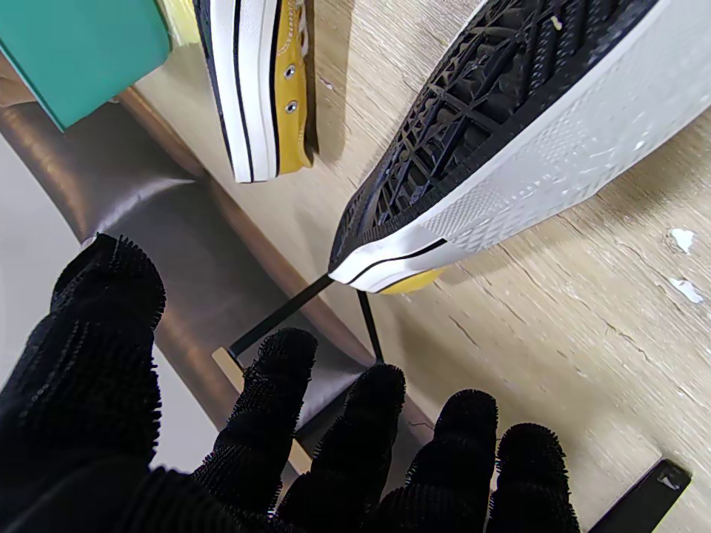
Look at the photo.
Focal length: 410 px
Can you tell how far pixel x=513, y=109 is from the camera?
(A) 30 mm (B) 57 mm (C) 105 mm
C
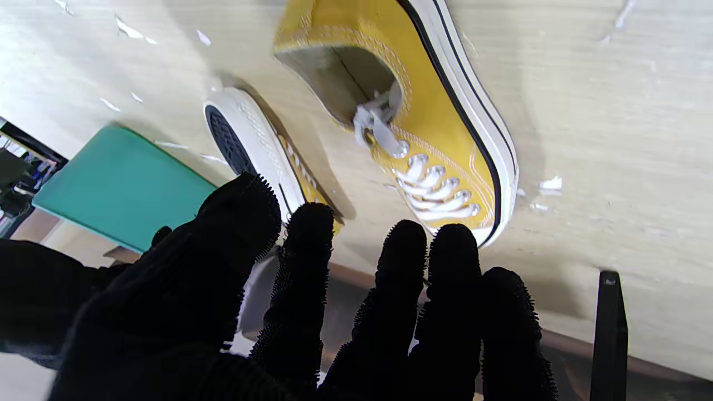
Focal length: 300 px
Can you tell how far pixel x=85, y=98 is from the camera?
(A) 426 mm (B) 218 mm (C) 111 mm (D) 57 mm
A
